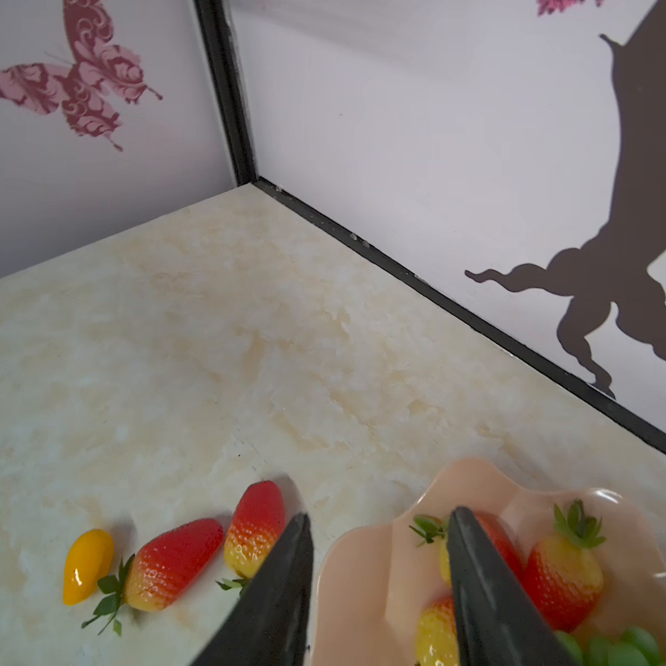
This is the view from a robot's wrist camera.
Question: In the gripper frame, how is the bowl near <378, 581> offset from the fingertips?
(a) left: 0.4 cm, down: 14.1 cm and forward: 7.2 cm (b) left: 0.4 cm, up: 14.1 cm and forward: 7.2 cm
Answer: a

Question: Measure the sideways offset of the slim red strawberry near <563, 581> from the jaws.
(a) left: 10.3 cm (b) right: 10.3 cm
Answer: b

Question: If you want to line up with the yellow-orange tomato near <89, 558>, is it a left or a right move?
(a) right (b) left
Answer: b

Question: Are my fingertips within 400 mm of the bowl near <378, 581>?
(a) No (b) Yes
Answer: b

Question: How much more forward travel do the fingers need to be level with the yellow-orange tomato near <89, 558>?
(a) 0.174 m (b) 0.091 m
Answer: b

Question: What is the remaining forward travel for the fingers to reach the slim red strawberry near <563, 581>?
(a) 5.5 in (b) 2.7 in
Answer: b

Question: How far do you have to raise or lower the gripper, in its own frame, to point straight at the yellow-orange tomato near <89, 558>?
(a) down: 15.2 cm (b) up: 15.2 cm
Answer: a

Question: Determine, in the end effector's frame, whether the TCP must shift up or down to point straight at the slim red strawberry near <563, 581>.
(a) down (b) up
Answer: a

